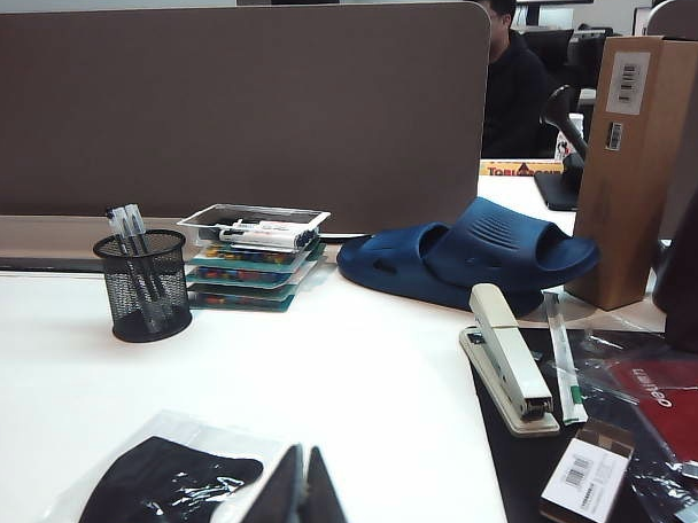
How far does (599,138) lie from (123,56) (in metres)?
0.63

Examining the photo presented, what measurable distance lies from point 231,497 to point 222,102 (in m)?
0.56

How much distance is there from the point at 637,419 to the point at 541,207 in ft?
2.14

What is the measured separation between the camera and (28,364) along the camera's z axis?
1.699 ft

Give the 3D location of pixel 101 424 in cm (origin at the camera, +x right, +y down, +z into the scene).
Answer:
(-20.1, 13.3, 43.0)

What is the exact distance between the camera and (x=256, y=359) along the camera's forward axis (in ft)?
1.70

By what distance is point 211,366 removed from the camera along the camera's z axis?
0.51 metres

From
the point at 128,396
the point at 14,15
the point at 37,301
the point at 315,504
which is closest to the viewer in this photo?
the point at 315,504

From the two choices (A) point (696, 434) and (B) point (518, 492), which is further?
(A) point (696, 434)

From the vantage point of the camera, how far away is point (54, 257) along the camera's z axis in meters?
0.80

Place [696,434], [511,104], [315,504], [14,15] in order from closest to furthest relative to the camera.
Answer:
[315,504]
[696,434]
[14,15]
[511,104]

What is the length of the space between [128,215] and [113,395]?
0.682 ft

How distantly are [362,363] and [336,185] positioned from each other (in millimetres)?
344

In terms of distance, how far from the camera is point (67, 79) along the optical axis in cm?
75.4

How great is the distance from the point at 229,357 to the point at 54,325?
0.732ft

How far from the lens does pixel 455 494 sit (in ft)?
1.17

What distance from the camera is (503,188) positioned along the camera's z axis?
1135 mm

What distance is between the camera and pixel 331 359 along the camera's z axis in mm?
516

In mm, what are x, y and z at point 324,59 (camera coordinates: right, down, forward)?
(-33, -275, 708)

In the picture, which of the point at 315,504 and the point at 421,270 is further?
the point at 421,270

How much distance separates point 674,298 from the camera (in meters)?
0.59

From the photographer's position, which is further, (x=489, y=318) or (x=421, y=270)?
(x=421, y=270)

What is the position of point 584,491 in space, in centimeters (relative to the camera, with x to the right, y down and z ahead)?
(14.9, 14.6, 33.3)
